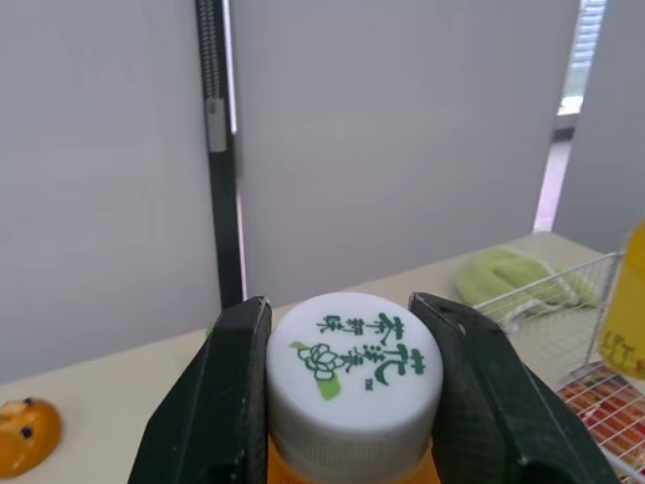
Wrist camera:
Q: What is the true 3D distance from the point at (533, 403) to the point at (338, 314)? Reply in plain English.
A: Between the point at (533, 403) and the point at (338, 314), the distance is 3.5 centimetres.
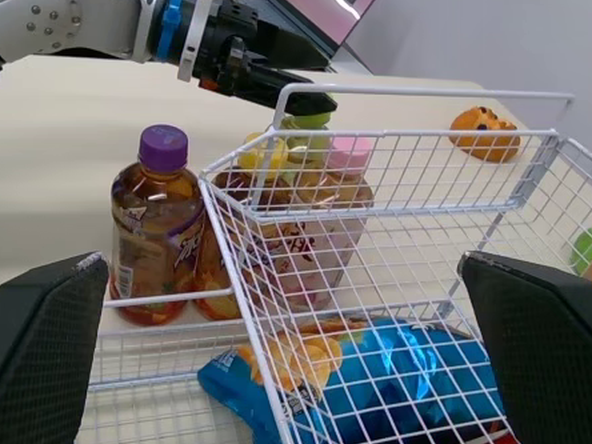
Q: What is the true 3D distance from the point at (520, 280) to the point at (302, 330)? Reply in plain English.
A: Between the point at (520, 280) and the point at (302, 330), the distance is 24.5 centimetres.
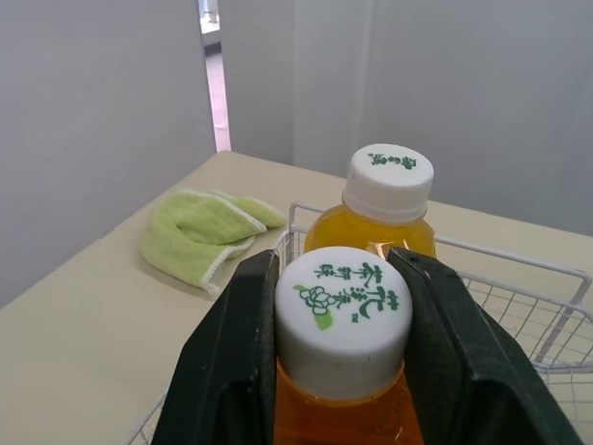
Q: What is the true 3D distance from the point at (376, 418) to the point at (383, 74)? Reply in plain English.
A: Between the point at (376, 418) and the point at (383, 74), the distance is 80.8 centimetres.
